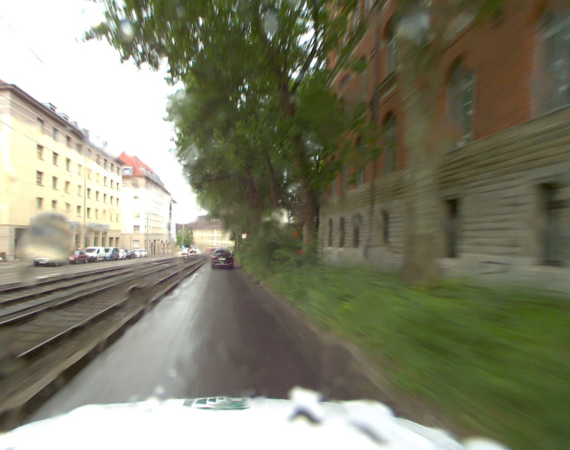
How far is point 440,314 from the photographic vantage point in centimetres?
457

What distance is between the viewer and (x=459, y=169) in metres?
13.5

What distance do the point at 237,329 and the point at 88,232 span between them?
2151 inches

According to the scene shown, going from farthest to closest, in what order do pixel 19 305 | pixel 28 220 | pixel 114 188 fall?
pixel 114 188 > pixel 28 220 > pixel 19 305

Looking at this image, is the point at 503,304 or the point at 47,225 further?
the point at 47,225

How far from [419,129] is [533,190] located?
17.8ft

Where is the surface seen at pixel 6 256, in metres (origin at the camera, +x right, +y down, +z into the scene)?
(-25.36, 2.75, 32.19)

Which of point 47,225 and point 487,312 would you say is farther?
point 47,225

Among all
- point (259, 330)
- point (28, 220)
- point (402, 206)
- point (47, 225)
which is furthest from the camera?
point (47, 225)

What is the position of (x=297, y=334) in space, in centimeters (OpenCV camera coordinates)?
(15, 195, 727)

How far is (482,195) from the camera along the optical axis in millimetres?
12288

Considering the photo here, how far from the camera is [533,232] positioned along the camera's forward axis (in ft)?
34.9

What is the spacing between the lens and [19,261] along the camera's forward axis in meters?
33.5

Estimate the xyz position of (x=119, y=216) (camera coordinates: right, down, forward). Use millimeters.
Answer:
(-30641, -1541, 68915)

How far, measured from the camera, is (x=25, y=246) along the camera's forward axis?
118 ft

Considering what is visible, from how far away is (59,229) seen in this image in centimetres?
4335

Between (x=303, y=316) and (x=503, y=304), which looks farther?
(x=303, y=316)

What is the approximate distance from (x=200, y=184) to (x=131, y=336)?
27.9 metres

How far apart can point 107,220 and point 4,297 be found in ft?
176

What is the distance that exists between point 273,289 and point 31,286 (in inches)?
372

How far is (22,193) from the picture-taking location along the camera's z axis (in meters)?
34.7

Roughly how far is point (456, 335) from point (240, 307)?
689 cm

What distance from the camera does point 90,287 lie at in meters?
14.3
